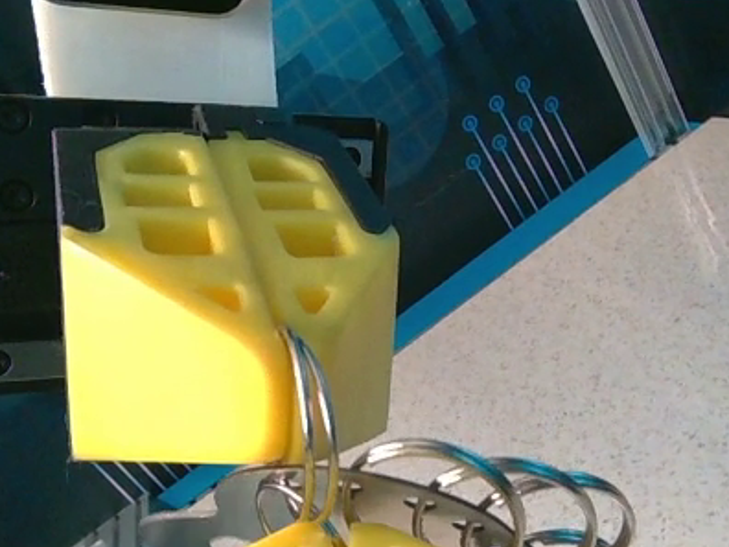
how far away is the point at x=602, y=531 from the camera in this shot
~45.3 centimeters.
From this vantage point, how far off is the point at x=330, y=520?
~9.3 centimeters.
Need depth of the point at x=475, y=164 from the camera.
~81.9 centimeters.
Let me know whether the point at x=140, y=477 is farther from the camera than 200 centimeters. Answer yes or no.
No.
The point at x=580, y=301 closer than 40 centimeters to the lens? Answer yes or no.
No.
